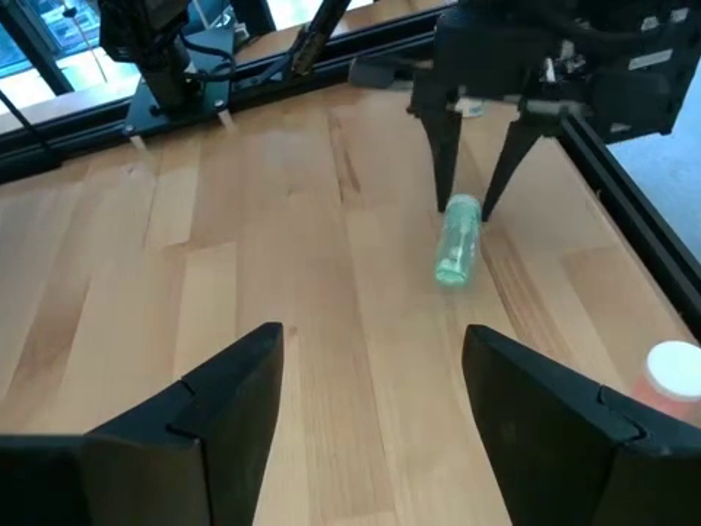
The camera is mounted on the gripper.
Seen from in front of a backlit sign showing this photo, does the white cap seen at column 684, row 374 appear to the right or left of the bottle seen at column 456, row 249?
right
A pointer held at the bottle seen at column 456, row 249 should indicate the white cap seen at column 684, row 374. Which way in the image does it aim horizontally, left or right?
right
